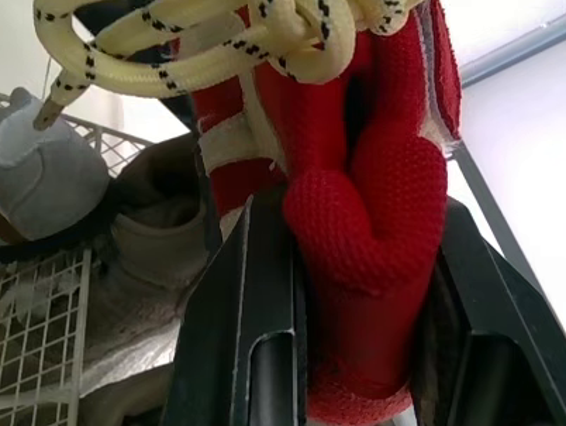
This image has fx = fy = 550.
Say the depth of point (383, 278). (in centimeters) A rough figure will do.
Answer: 6
which of point (120, 244) and point (546, 37) does the camera see from farther away
Answer: point (546, 37)
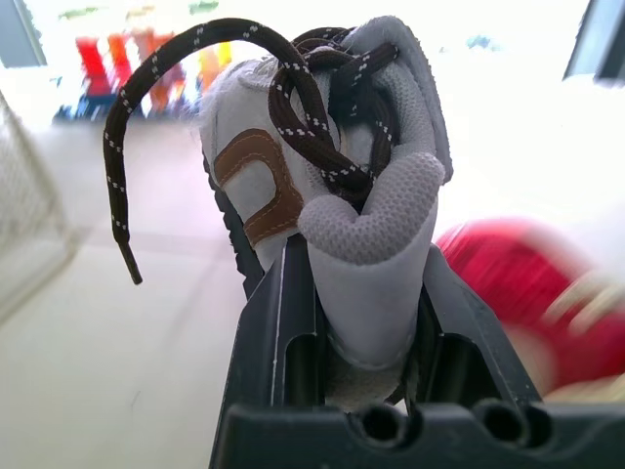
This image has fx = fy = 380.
Say the depth of point (126, 95). (in centimeters) A rough figure will do.
Answer: 8
which of point (88, 93) and point (290, 256) does the camera see from farther away
Answer: point (88, 93)
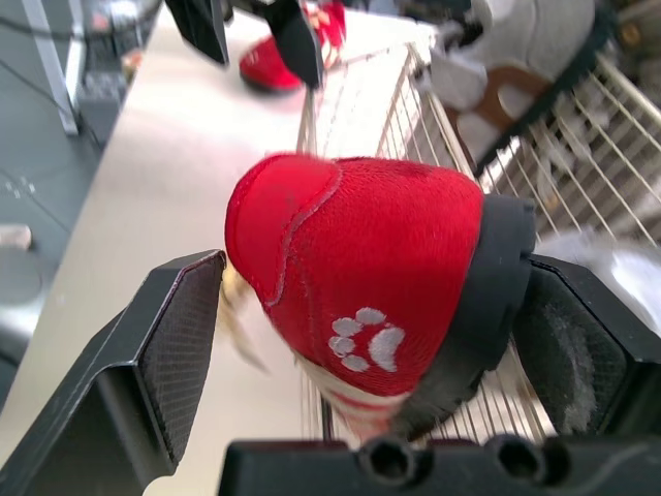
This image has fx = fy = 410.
Say the depth of point (568, 118). (in centimeters) A rough figure will do.
Answer: 22
which of point (538, 334) and point (124, 181) does the camera see from farther away
Answer: point (124, 181)
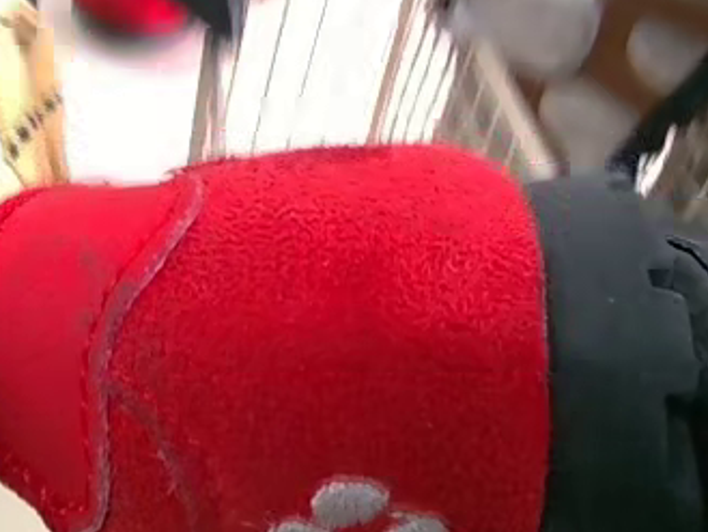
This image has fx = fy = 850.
Say the depth of point (521, 522). (in centimeters) A rough figure will do.
Answer: 7
